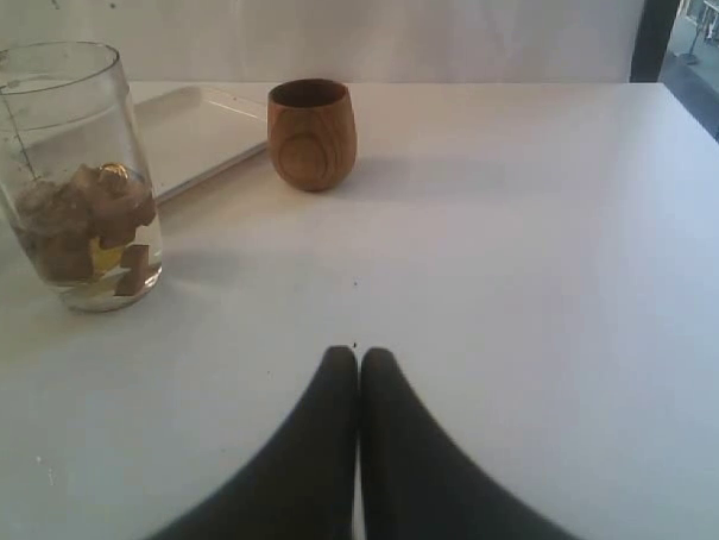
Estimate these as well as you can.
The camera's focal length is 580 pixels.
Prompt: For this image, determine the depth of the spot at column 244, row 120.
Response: 621mm

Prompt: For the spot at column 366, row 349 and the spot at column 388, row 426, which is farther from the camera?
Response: the spot at column 366, row 349

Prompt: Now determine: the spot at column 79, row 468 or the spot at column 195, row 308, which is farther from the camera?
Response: the spot at column 195, row 308

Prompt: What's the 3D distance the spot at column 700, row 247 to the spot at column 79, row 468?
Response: 412mm

